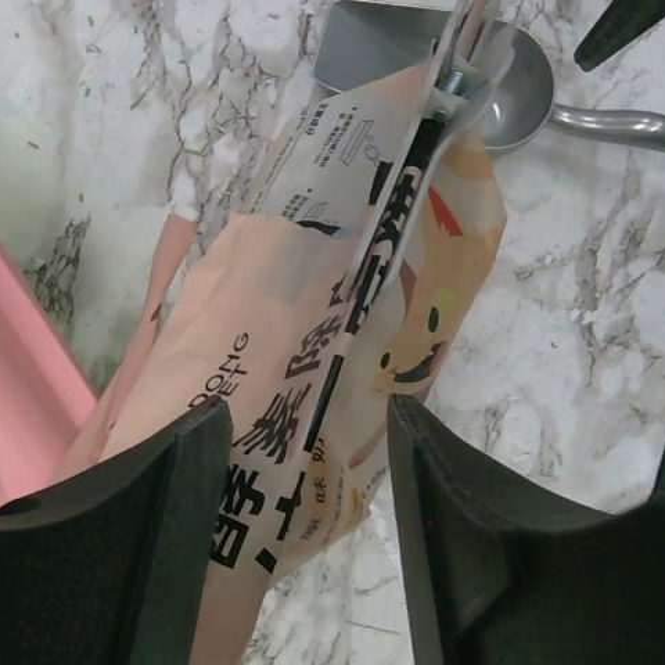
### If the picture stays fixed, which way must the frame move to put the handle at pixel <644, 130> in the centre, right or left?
right

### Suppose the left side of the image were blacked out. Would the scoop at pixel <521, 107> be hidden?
no

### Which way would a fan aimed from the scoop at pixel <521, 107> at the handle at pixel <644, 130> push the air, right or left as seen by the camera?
right

